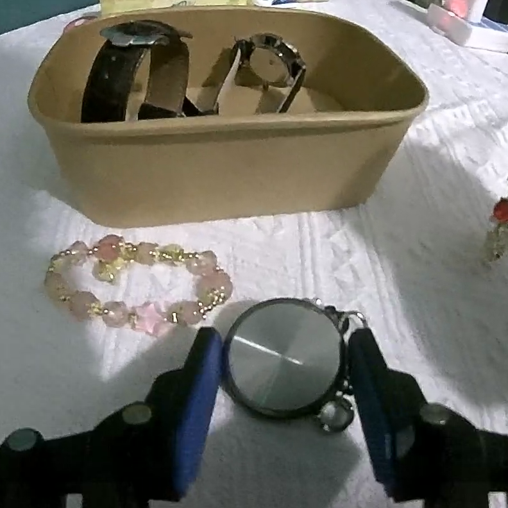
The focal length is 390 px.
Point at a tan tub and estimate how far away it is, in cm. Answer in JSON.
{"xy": [222, 179], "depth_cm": 14.5}
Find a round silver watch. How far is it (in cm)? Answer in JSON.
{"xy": [283, 356], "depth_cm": 11.9}
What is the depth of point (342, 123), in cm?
13.2
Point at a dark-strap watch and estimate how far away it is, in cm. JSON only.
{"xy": [133, 70], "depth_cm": 12.6}
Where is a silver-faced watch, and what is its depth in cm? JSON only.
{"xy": [270, 63], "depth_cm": 20.6}
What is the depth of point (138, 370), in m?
0.120
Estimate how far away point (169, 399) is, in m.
0.085
